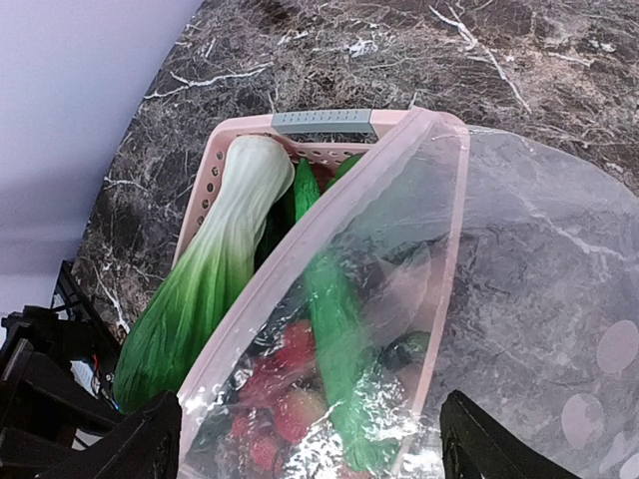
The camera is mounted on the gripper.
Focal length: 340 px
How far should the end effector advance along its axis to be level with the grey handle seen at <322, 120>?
178 millimeters

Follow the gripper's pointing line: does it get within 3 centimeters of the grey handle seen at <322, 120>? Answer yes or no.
no

